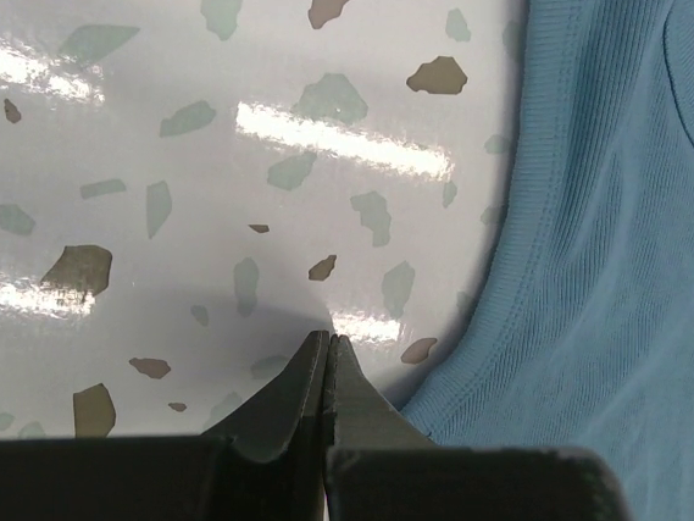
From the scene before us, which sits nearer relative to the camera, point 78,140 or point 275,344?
point 78,140

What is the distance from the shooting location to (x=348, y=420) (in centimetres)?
8.1

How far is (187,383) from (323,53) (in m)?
0.10

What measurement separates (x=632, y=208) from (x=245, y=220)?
0.475 feet

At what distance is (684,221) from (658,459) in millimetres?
124

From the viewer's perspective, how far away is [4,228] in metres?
0.12

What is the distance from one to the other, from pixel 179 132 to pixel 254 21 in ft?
0.11

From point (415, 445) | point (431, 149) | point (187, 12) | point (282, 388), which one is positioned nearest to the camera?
point (415, 445)

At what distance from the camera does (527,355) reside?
179 mm

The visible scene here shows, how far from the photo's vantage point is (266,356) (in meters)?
0.15

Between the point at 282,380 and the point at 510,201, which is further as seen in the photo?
the point at 510,201

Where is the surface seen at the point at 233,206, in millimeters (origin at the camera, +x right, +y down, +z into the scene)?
(-32, -15, 134)

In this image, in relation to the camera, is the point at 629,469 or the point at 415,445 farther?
the point at 629,469

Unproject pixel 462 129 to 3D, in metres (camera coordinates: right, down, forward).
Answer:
(0.037, -0.041, 0.149)

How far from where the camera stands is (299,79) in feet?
0.43

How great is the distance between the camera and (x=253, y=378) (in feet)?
0.49

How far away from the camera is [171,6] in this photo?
116 millimetres

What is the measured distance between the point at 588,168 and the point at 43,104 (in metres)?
0.16

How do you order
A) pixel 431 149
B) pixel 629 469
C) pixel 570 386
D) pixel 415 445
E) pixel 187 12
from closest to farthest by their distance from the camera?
pixel 415 445 < pixel 187 12 < pixel 431 149 < pixel 570 386 < pixel 629 469

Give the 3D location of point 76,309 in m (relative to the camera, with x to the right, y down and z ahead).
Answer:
(-0.073, 0.013, 0.129)

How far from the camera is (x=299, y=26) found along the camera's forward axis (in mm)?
126

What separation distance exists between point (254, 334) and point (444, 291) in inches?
2.59

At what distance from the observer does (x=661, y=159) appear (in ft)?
0.58
